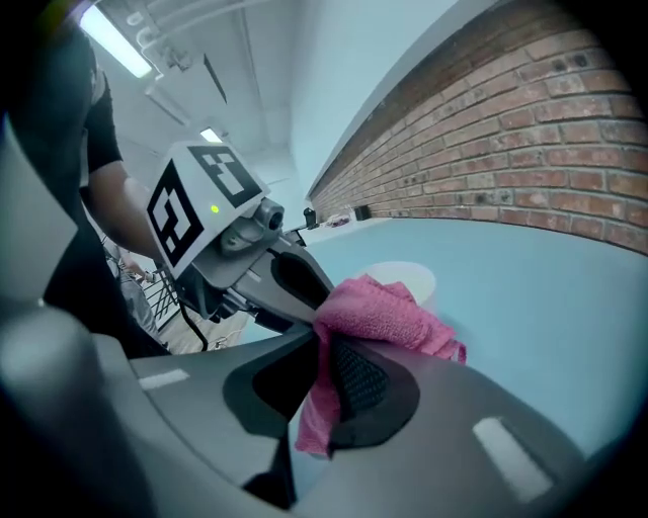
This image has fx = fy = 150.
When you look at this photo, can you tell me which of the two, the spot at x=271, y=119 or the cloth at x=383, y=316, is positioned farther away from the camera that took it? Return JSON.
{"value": "spot at x=271, y=119"}

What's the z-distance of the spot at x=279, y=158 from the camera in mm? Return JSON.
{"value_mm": 3562}

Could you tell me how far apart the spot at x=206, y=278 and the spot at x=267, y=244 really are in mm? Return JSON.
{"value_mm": 62}

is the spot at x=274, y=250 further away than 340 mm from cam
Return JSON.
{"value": false}

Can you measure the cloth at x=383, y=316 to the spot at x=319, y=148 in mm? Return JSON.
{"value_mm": 1790}

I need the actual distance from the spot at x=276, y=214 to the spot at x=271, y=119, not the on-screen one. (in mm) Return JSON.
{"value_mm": 3650}

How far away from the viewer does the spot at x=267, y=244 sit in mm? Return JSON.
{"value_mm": 130}

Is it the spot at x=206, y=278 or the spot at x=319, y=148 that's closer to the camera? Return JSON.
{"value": "spot at x=206, y=278"}

